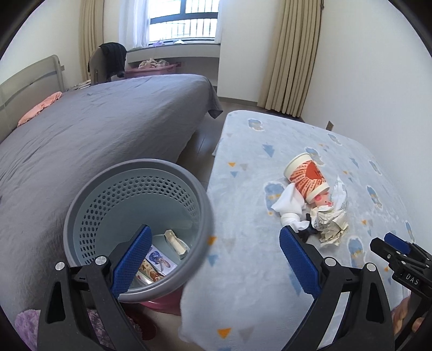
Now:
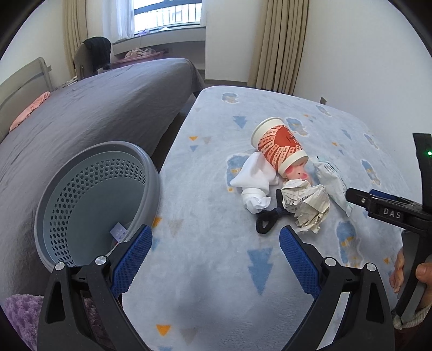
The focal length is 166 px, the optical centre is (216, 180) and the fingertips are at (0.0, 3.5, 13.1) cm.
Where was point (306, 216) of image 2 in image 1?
[331, 232]
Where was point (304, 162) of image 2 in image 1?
[327, 192]
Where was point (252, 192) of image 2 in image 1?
[290, 216]
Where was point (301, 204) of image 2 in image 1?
[330, 223]
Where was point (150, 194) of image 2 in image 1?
[207, 216]
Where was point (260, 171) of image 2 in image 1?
[294, 198]
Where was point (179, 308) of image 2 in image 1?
[237, 312]
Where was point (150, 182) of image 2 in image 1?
[204, 204]
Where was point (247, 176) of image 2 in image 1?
[287, 203]
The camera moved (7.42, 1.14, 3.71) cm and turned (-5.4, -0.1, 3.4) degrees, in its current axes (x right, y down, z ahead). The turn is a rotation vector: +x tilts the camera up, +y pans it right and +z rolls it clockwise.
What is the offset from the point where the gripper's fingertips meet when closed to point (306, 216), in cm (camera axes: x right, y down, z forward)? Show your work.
Same point in image 1: (331, 232)
Lens distortion: too large to triangulate
Estimated depth ≈ 16.4 cm
Right of the camera ≈ 10.1 cm
Down from the camera ≈ 4.0 cm
Offset = (right, down, depth) - fingertips = (10.1, 4.0, 16.4) - (0.0, 3.5, 13.1) = (10.1, 0.5, 3.3) cm
Would the fingertips close on that exact spot? no
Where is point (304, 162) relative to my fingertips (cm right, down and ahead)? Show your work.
Same point in image 1: (327, 192)
Lens distortion: too large to triangulate
Estimated depth ≈ 22.2 cm
Right of the camera ≈ 13.0 cm
Down from the camera ≈ -2.7 cm
Offset = (right, down, depth) - fingertips = (13.0, -2.7, 22.2) - (0.0, 3.5, 13.1) = (13.0, -6.2, 9.1) cm
Would the fingertips close on that exact spot? no
